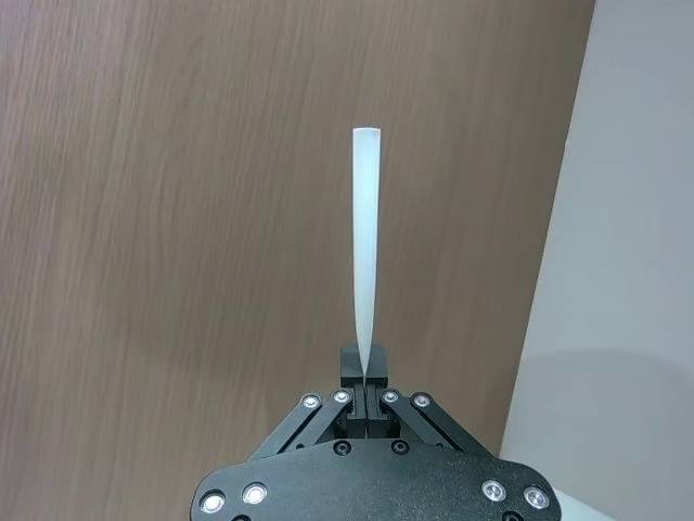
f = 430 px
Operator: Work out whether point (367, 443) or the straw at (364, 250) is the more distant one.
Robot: the straw at (364, 250)
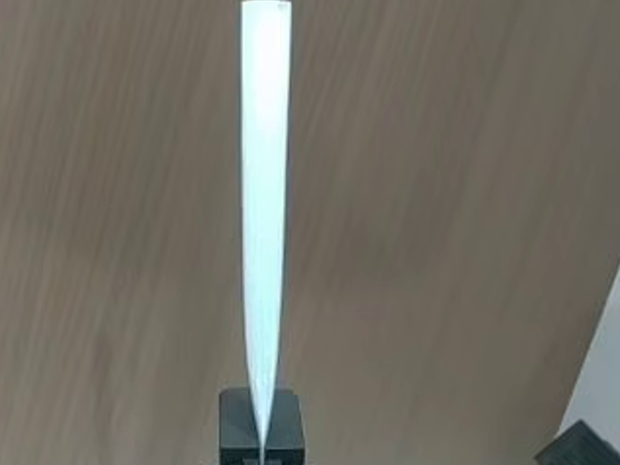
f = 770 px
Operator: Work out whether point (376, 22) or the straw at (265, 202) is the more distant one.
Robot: point (376, 22)
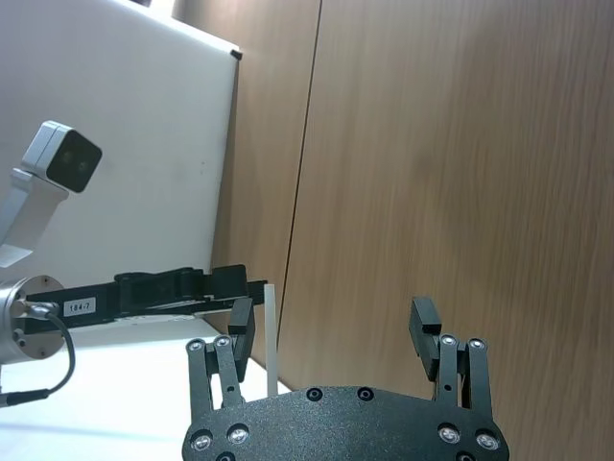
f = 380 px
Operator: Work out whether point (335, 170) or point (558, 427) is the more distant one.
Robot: point (335, 170)
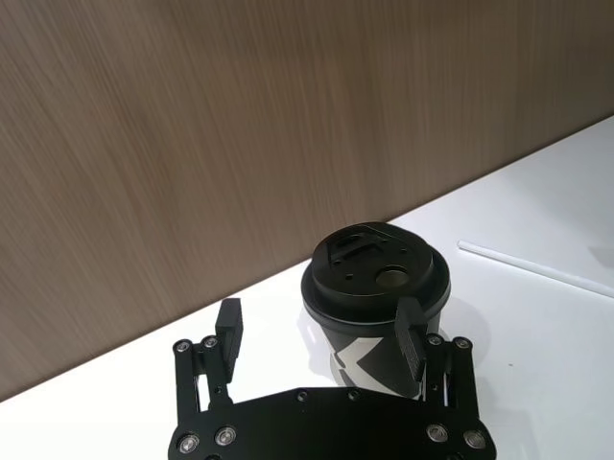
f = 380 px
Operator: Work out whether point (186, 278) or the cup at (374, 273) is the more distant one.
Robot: point (186, 278)
